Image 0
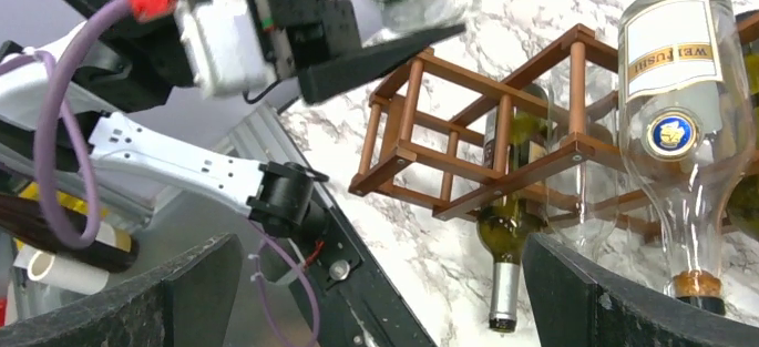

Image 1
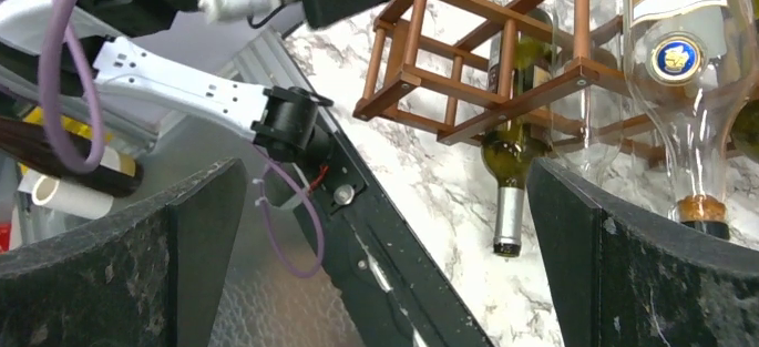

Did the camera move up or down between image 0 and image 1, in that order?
down
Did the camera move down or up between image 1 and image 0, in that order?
up
